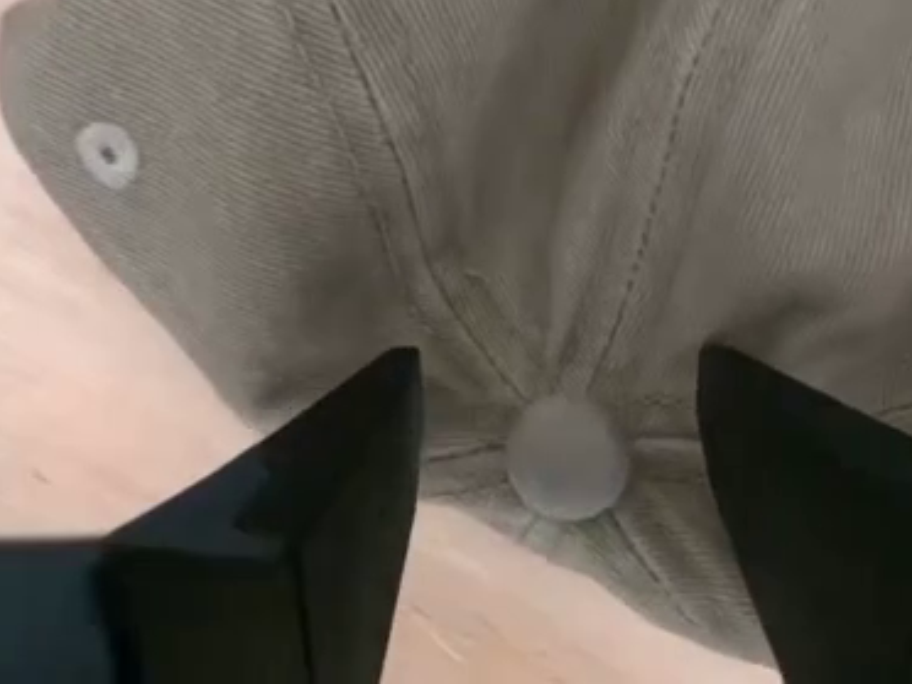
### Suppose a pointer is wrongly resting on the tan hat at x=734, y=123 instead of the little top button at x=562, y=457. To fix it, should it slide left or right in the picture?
Left.

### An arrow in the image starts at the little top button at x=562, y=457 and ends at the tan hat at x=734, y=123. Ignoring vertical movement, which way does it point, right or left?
Right.

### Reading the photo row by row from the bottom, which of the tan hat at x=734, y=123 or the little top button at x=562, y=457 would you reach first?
The little top button.

